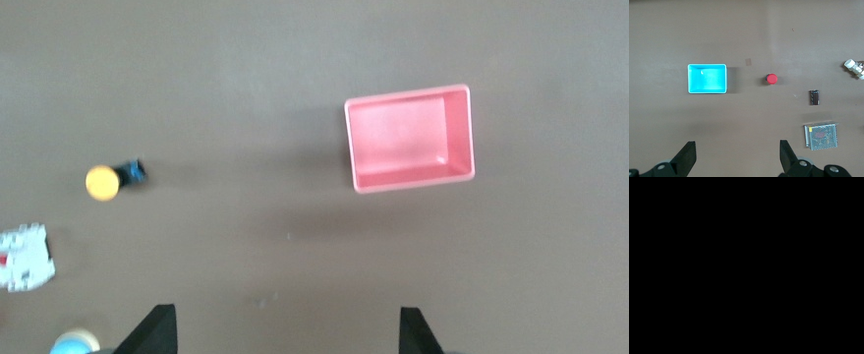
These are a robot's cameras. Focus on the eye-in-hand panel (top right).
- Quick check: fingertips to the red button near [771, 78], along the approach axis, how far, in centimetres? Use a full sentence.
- The remaining forward travel before the fingers are even with the red button near [771, 78] is 37.1 cm.
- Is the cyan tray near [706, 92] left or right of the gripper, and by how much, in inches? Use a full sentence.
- Compared with the fingertips, the cyan tray near [706, 92] sits off to the side by 5.9 in to the left.
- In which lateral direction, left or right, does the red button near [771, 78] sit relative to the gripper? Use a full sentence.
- Relative to my fingers, the red button near [771, 78] is on my right.
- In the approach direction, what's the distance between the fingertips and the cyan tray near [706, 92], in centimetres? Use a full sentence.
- The along-axis distance from the fingertips to the cyan tray near [706, 92] works out to 39.6 cm.
